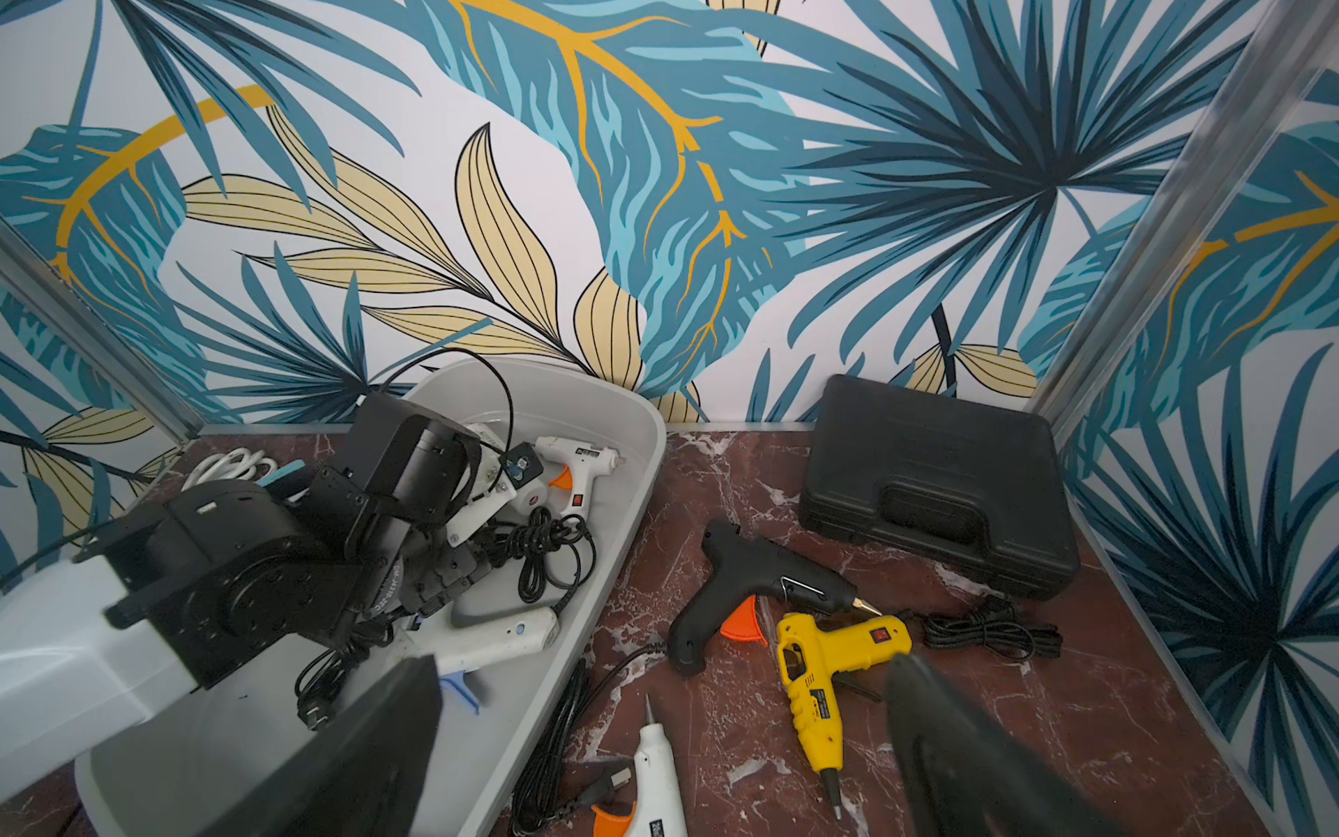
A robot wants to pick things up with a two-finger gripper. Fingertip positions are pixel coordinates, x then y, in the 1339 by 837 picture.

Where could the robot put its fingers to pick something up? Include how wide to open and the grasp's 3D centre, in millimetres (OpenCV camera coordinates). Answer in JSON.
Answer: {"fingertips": [[946, 594], [1047, 683]], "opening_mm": 90, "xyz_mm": [302, 187, 422]}

